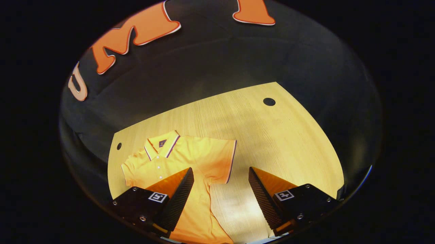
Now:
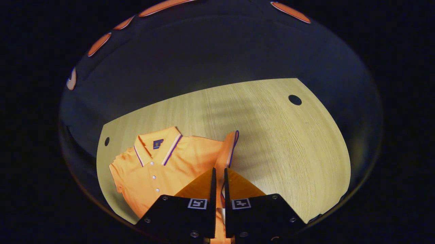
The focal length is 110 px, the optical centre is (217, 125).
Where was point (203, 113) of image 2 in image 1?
[194, 118]
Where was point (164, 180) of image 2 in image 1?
[166, 168]
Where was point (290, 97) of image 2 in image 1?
[265, 99]
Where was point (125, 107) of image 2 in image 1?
[134, 117]
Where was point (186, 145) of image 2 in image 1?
[182, 142]
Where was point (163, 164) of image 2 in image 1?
[166, 157]
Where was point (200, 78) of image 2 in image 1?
[191, 93]
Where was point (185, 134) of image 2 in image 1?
[182, 134]
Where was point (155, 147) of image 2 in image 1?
[160, 145]
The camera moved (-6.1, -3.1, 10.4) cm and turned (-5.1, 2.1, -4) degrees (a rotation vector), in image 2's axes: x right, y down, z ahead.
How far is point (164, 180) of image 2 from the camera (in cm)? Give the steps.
In image 1: (166, 168)
Lens distortion: too large to triangulate
Estimated depth ≈ 21.7 cm
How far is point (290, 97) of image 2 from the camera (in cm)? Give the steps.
In image 1: (265, 99)
Lens distortion: too large to triangulate
Estimated depth ≈ 31.9 cm
